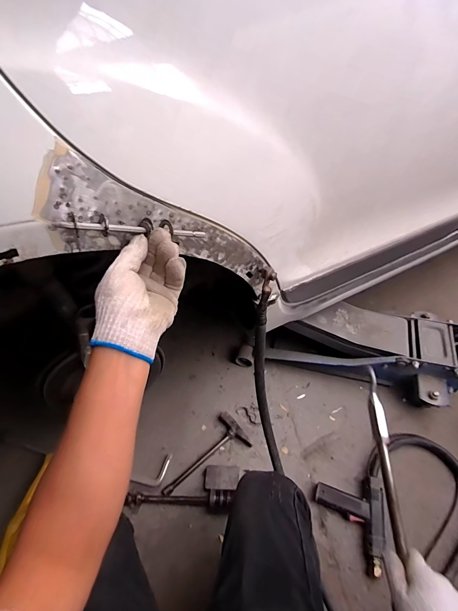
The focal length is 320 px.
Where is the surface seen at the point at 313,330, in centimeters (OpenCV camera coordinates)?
(24.9, 7.4, 93.4)

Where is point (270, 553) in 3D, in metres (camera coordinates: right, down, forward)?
(0.067, 0.398, 0.508)

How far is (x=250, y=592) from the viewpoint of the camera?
0.478 meters

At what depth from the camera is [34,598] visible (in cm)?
26.1

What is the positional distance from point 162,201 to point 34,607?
393 millimetres

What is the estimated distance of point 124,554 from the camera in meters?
0.579

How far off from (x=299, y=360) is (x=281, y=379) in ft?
0.302

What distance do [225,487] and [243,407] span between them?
230mm

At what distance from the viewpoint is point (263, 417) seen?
2.244 feet

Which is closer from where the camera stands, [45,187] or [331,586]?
[45,187]

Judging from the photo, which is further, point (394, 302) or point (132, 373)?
point (394, 302)

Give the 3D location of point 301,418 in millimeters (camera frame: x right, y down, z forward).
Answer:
(221, 344, 965)

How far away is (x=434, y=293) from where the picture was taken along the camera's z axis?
122.1 centimetres

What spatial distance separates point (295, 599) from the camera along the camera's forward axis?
1.543 ft

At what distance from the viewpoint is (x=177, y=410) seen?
1010 millimetres

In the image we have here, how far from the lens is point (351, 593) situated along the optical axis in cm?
72.3

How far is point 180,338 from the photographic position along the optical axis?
3.605 ft

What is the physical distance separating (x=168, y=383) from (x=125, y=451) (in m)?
0.743

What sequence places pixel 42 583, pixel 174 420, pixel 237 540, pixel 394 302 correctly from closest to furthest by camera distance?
pixel 42 583
pixel 237 540
pixel 174 420
pixel 394 302

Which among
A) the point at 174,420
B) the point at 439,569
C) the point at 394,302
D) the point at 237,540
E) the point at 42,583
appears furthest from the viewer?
the point at 394,302

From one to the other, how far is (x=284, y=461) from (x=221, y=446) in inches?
7.16

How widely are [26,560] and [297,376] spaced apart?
873 millimetres

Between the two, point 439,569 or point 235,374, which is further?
point 235,374
